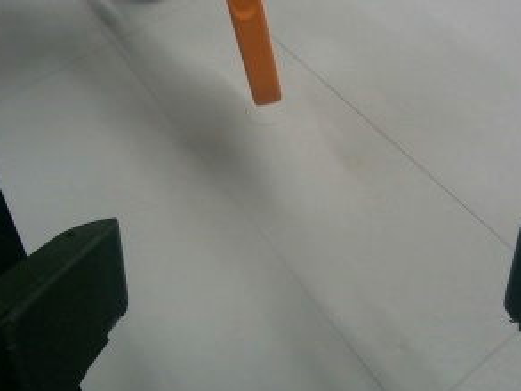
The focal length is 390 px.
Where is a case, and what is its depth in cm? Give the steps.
Pixel: (255, 47)
Endpoints: (241, 54), (270, 46)
Span in pixels = sqrt((270 - 241)^2 + (54 - 46)^2) = 30 px
Actual span ≈ 1.1 cm
Distance = focal length * actual span / span in pixels = 390 * 1.1 / 30 = 14.3 cm
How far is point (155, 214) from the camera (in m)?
0.214
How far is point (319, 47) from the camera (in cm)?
26.2
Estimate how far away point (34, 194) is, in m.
0.228
